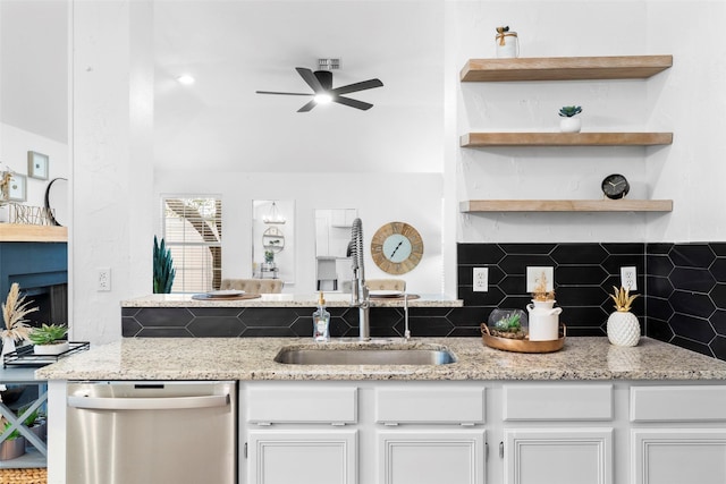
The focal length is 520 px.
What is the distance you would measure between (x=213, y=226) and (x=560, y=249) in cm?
534

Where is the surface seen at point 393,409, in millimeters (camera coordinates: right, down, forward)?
(99, 556, 1731)

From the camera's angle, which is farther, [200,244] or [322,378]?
[200,244]

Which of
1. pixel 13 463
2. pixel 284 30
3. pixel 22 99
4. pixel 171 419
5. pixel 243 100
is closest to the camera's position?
pixel 171 419

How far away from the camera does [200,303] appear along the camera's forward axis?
7.73ft

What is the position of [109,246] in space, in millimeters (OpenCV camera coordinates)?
(-1145, 20, 2363)

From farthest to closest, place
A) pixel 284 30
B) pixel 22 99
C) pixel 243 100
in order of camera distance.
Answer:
pixel 243 100 → pixel 284 30 → pixel 22 99

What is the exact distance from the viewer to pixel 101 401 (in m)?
1.70

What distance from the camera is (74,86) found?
93.0 inches

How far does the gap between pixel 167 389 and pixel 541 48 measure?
6.93 feet

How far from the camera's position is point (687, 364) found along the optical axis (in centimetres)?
181

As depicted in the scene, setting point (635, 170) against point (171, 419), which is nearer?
point (171, 419)

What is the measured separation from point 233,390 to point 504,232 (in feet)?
4.46

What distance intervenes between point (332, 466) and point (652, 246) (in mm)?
1666

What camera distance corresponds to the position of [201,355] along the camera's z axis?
2000 mm

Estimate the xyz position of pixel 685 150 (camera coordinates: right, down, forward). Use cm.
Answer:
(129, -37, 210)

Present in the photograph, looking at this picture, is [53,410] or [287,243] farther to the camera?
[287,243]

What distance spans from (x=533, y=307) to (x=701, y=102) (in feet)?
3.33

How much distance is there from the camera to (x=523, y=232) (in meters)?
2.38

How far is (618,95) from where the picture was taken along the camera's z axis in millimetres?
2361

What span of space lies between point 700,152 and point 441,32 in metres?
2.30

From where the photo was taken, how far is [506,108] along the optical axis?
238 cm

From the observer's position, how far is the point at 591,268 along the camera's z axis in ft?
7.79
